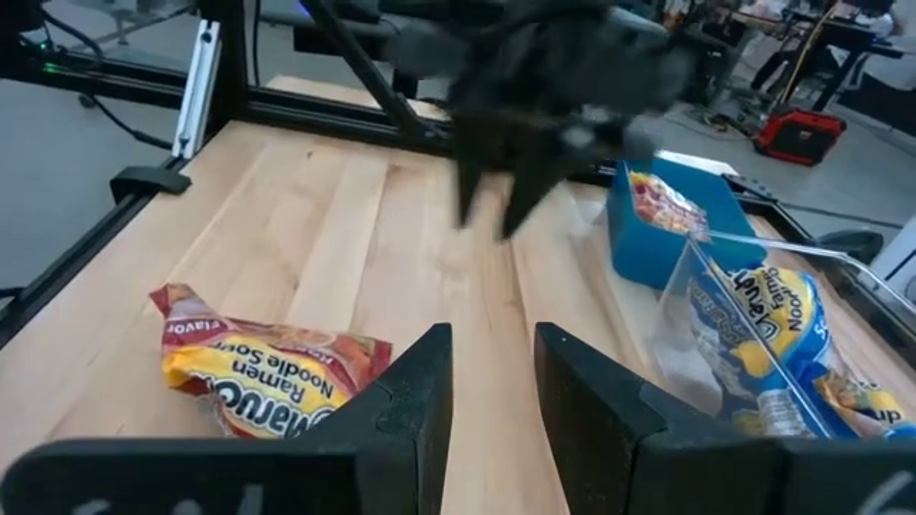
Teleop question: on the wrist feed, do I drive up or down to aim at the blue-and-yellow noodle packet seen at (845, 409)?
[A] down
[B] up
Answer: [A] down
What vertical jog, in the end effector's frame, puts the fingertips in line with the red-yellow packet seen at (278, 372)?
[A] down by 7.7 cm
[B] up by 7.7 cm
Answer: [A] down by 7.7 cm
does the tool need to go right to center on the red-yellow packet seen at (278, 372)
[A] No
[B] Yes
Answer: [A] No
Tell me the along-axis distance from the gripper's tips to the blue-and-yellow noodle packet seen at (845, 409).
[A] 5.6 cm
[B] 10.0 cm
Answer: [B] 10.0 cm
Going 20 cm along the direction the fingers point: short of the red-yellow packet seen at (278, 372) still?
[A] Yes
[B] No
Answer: [B] No
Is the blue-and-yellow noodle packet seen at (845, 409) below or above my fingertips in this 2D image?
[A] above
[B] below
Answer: [B] below
